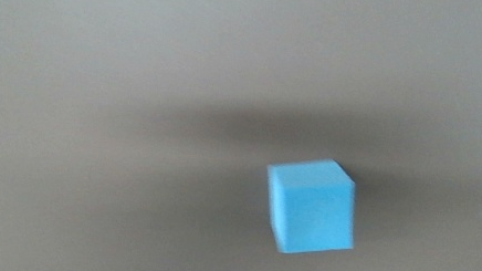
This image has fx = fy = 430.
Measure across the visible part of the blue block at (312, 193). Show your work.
Physical span ≈ 7.9 cm
Edges: (310, 162), (316, 251)
Span in pixels = √((316 - 310)² + (251 - 162)²) = 89 px
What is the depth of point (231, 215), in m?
0.420
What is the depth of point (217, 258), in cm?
44.0
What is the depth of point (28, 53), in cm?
36.7
